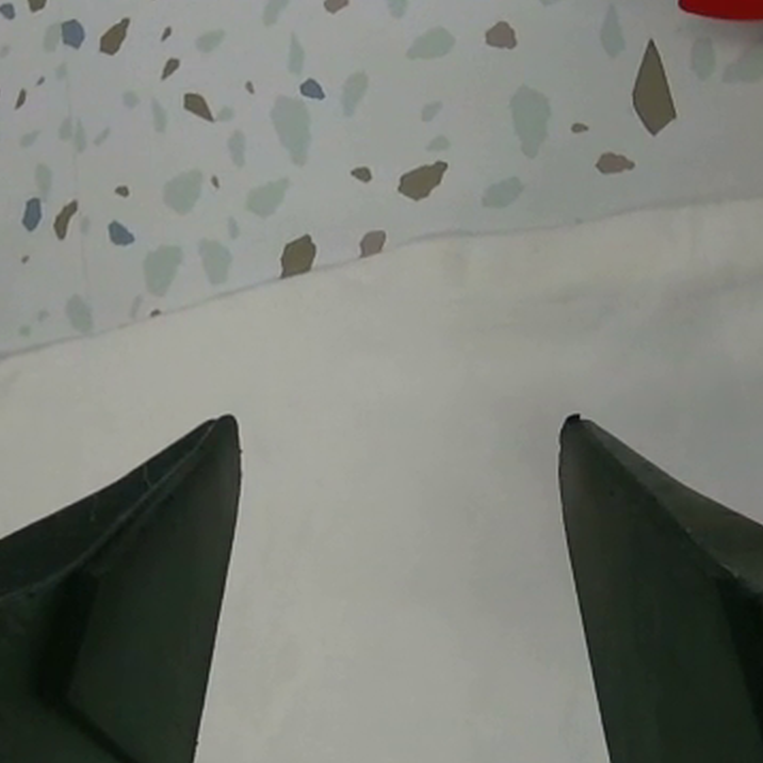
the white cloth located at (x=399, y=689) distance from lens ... 29 cm.
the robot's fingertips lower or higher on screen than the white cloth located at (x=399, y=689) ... Higher.
